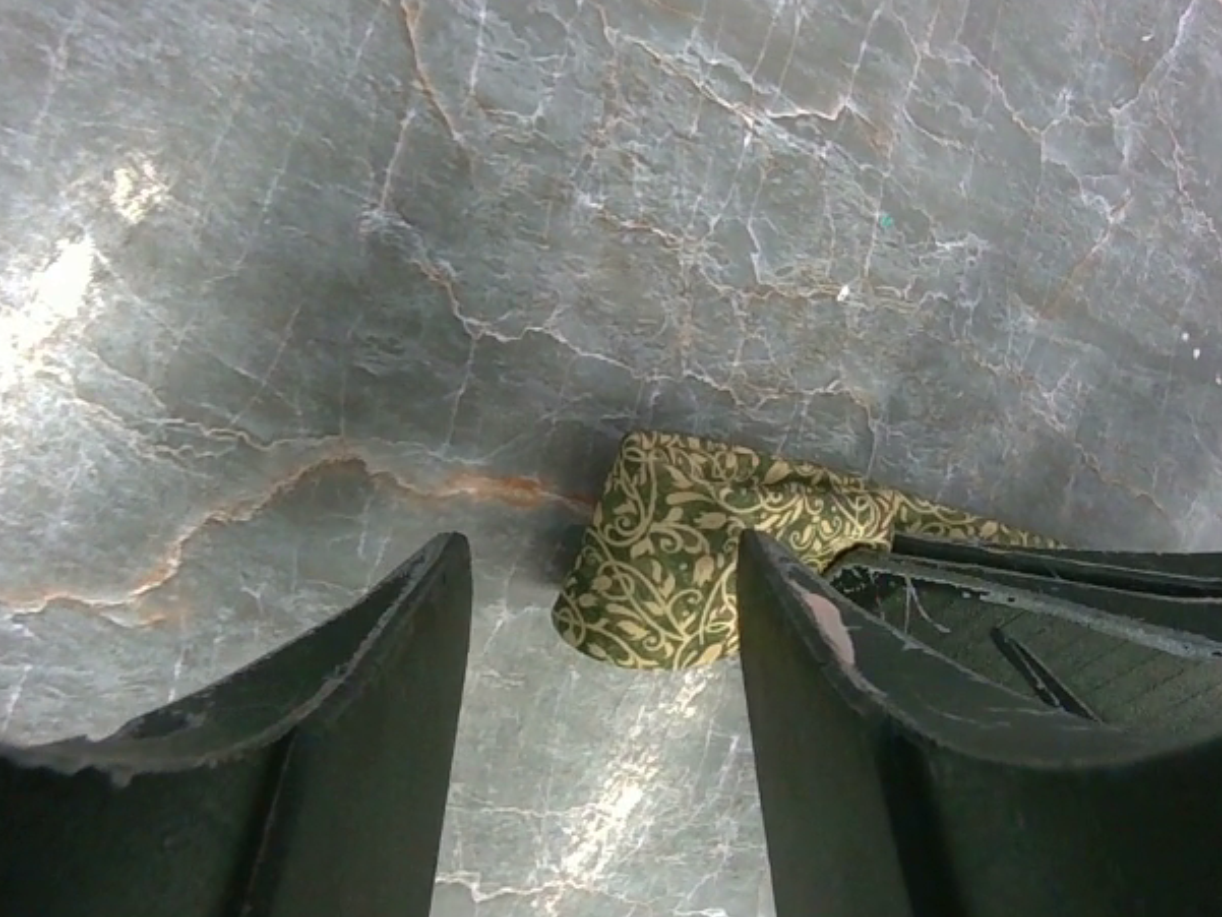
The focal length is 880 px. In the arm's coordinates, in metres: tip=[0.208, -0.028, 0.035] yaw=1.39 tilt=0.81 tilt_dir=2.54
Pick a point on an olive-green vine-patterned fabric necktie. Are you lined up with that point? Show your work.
Olive-green vine-patterned fabric necktie: at (696, 491)
Where the gripper would land if lowered vertically: (546, 516)
Error right in the picture ~ 0.024 m
Error up in the picture ~ 0.006 m
Picture right, in the arm's axes = (cos(yaw), sin(yaw)) = (cos(1.39), sin(1.39)) = (0.180, 0.984)
Picture up, in the arm's axes = (-sin(yaw), cos(yaw)) = (-0.984, 0.180)
Move = error right * picture right + error up * picture up = 0.024 * (0.180, 0.984) + 0.006 * (-0.984, 0.180) = (-0.002, 0.025) m
New position = tip + move = (0.208, -0.028) + (-0.002, 0.025) = (0.206, -0.003) m
Length of the move = sqrt((-0.002)**2 + 0.025**2) = 0.025 m
Lined up (within 0.02 m)? 0.025 >= 0.02, so no
